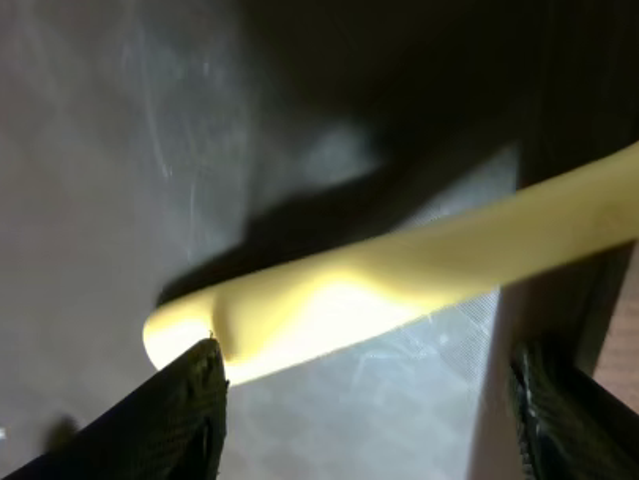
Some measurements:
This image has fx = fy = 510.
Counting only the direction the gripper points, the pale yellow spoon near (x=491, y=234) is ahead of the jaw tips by 0.5cm.
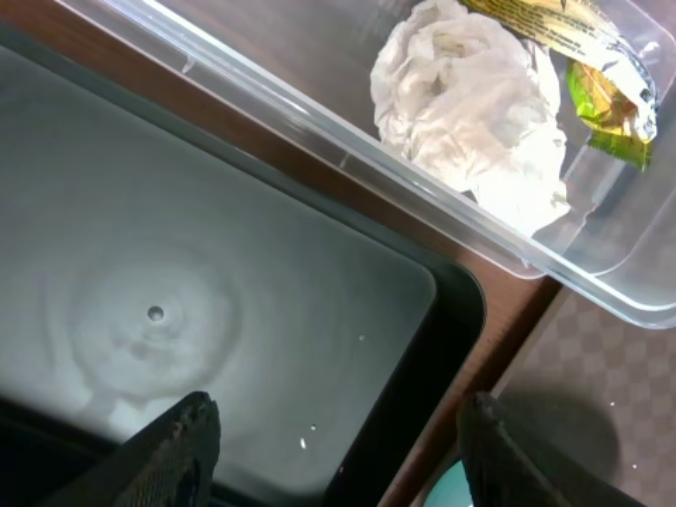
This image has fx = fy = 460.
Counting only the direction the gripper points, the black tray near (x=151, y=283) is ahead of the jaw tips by 12.6cm.
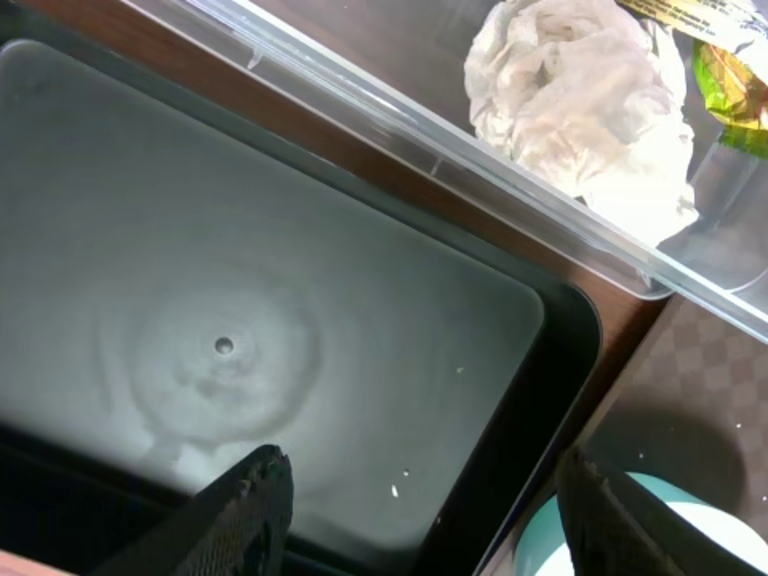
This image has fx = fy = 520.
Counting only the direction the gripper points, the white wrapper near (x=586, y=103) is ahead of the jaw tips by 10.8cm.
